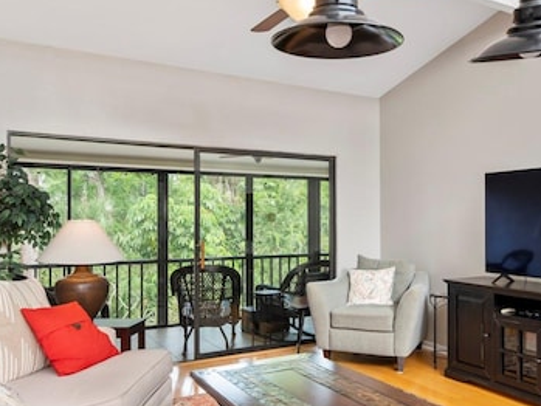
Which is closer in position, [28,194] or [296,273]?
[28,194]

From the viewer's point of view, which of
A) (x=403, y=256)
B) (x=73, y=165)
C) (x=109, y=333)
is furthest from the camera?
(x=73, y=165)

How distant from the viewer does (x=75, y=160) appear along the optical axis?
6241 millimetres

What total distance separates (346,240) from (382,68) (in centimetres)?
175

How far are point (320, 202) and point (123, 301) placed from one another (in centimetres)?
270

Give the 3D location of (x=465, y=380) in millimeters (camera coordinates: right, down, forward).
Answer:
(1509, 1372, 4033)

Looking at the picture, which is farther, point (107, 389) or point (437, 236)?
point (437, 236)

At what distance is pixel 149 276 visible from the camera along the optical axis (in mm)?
6653

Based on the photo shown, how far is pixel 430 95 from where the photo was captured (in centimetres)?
500

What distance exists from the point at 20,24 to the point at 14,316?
222cm

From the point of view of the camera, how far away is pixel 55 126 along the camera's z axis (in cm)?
446

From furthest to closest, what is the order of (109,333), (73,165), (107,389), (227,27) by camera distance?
(73,165)
(227,27)
(109,333)
(107,389)

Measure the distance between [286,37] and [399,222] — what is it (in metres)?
4.11

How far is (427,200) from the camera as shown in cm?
504

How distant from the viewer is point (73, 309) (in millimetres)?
3181

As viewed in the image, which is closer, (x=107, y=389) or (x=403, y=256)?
(x=107, y=389)

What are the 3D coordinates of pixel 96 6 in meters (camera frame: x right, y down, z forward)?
(-1.18, -1.34, 3.93)

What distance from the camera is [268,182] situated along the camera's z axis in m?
5.37

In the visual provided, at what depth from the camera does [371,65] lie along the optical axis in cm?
499

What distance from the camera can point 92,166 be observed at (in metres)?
6.40

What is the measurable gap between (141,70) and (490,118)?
9.67 ft

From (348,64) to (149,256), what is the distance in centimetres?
330

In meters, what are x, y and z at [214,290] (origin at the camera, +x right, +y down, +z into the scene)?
(-0.51, 0.83, 5.18)
